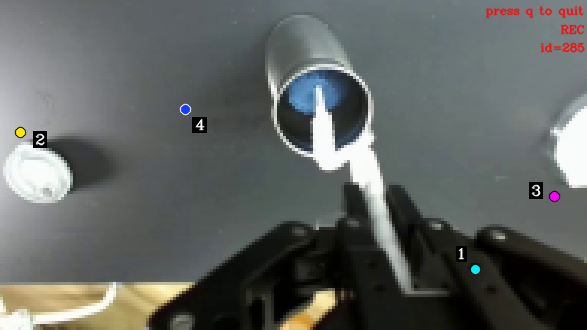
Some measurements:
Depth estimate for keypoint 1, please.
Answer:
0.095 meters
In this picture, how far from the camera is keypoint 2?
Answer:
0.553 meters
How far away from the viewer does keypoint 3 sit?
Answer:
0.684 meters
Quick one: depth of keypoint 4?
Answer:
0.552 meters
